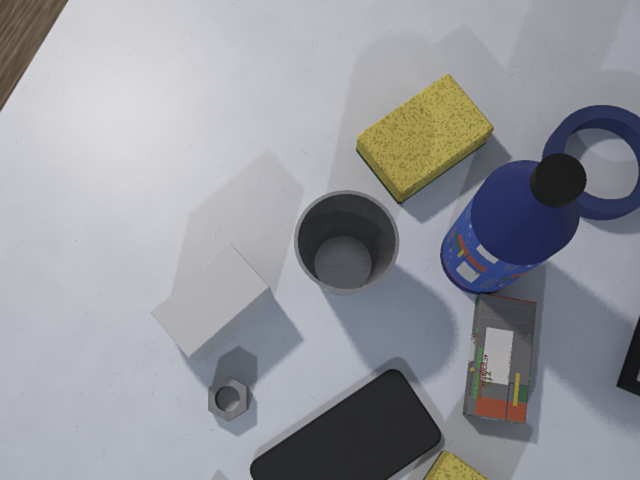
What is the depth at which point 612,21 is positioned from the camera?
68.9 centimetres

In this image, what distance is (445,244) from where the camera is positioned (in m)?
0.61

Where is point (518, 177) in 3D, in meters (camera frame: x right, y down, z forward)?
(0.127, -0.040, 0.457)

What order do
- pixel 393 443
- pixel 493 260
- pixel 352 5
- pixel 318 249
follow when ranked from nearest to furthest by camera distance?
pixel 493 260 → pixel 393 443 → pixel 318 249 → pixel 352 5

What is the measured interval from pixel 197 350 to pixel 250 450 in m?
0.10

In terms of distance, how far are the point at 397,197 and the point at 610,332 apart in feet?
0.72

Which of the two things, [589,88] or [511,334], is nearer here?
[511,334]

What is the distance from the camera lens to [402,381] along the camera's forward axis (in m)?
0.60

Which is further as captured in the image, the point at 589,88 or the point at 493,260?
the point at 589,88

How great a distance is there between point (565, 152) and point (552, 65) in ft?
0.29

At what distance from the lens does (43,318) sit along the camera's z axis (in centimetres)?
62.3

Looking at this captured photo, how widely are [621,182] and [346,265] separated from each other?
0.26 m

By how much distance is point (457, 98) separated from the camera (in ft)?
2.08

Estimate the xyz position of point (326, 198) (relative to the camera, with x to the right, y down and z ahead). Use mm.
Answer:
(5, -32, 553)

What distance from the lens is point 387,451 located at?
1.933 feet

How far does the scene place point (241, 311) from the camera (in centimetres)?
56.8

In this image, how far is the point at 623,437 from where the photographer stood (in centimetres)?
60.0
